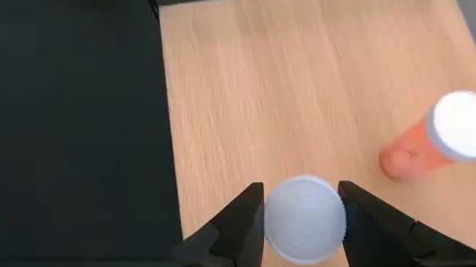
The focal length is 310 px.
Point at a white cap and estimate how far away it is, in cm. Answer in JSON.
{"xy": [304, 224], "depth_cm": 9.6}
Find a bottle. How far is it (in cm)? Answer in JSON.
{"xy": [457, 135], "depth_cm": 11.8}
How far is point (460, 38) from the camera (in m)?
0.20
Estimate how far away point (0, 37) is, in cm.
35.8
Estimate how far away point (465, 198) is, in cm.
17.2
